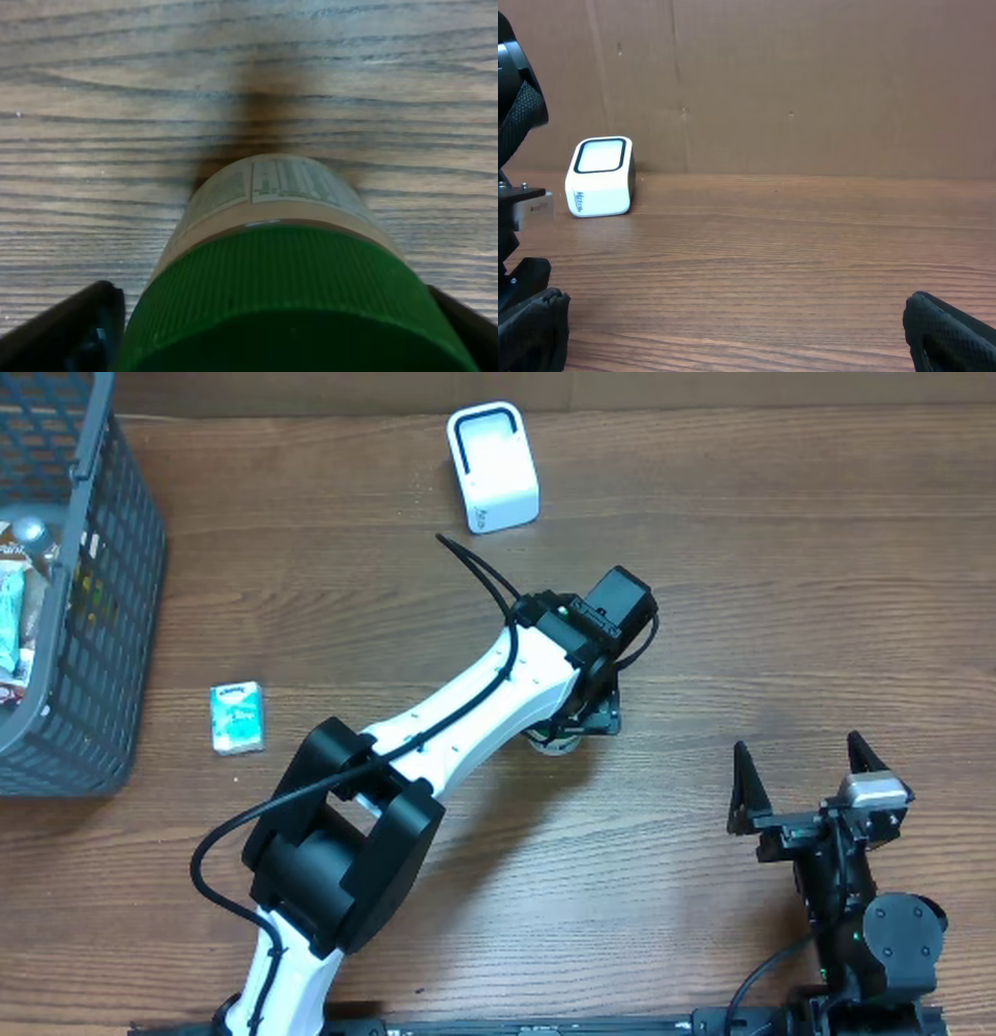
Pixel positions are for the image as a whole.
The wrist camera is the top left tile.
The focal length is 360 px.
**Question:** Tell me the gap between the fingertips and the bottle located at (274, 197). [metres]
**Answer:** 0.030 metres

